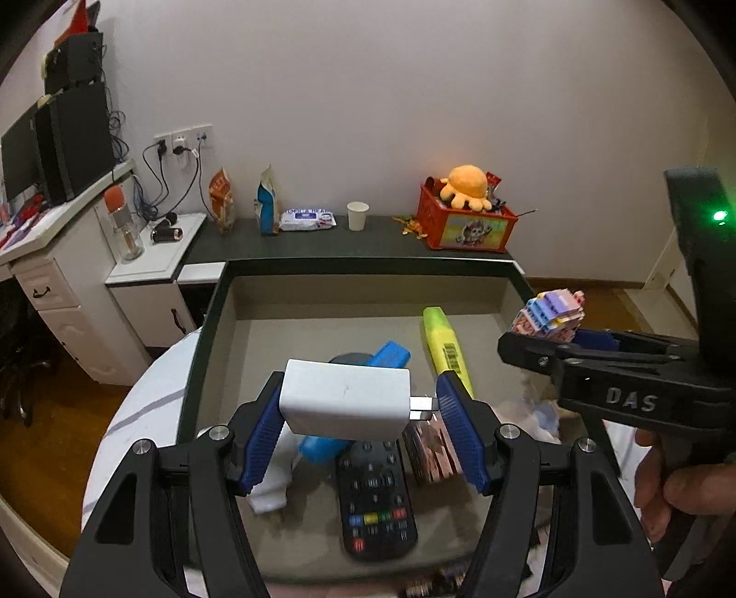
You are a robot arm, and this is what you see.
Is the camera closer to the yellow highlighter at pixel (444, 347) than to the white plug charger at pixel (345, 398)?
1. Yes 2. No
2.

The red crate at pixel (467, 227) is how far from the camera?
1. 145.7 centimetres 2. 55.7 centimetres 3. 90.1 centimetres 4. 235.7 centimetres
3.

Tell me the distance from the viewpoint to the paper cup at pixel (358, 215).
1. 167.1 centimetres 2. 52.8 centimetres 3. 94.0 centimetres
3.

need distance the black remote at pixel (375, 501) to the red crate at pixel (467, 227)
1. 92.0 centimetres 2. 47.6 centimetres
1.

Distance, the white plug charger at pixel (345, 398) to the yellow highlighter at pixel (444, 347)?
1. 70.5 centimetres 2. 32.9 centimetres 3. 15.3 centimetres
3.

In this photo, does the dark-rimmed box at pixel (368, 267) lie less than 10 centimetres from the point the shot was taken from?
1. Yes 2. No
2.

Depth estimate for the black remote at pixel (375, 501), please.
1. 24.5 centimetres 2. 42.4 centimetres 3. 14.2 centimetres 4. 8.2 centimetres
3.

